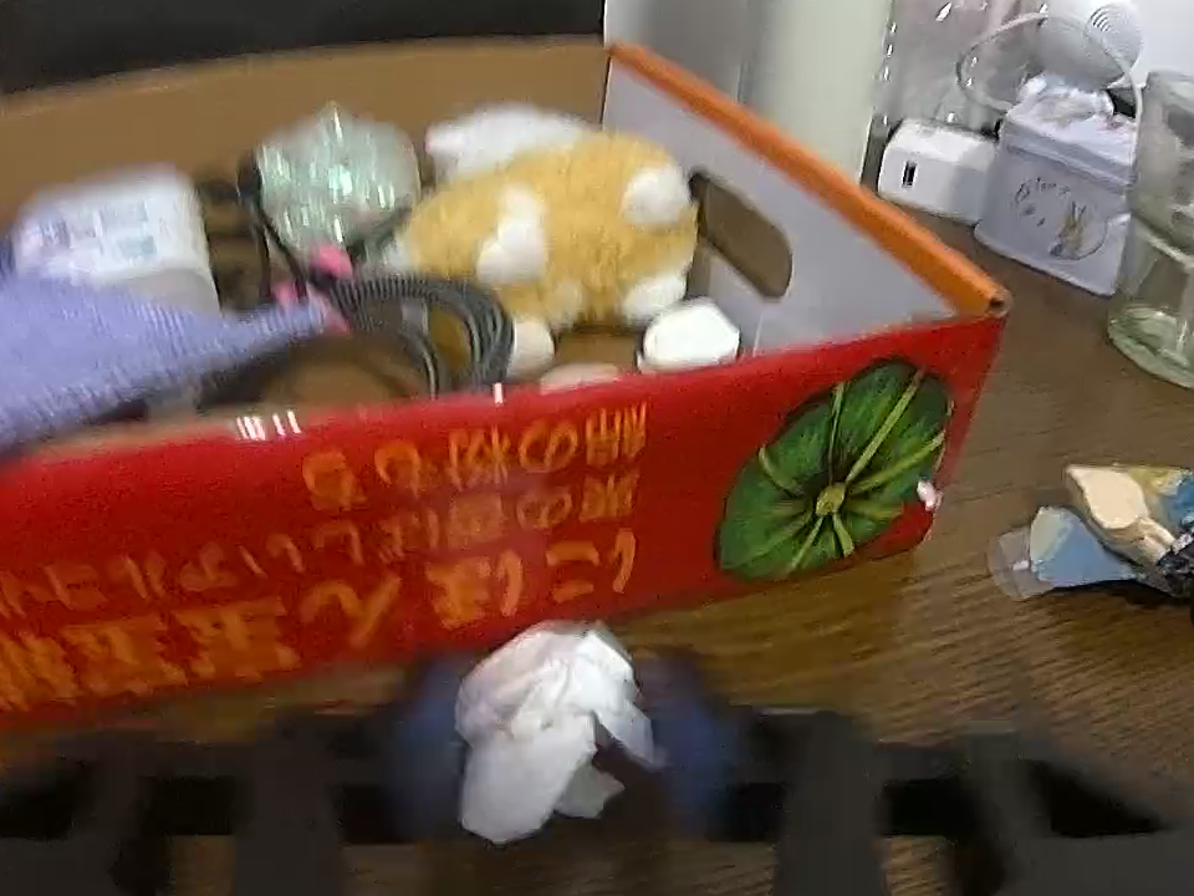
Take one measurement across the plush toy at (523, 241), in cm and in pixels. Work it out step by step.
Physical span ~ 8.4 cm
Opposite edges: (416, 209), (685, 290)
Span in the image = sqrt((685 - 416)**2 + (290 - 209)**2) = 281 px
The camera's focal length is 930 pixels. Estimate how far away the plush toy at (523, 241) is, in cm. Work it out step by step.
Distance from the camera = focal length * physical span / span in the image = 930 * 8.4 / 281 = 27.8 cm
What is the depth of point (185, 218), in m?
0.258
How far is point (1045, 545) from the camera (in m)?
0.213
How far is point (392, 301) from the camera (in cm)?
24.3
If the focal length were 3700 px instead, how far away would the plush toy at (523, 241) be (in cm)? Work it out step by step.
Distance from the camera = focal length * physical span / span in the image = 3700 * 8.4 / 281 = 110.6 cm
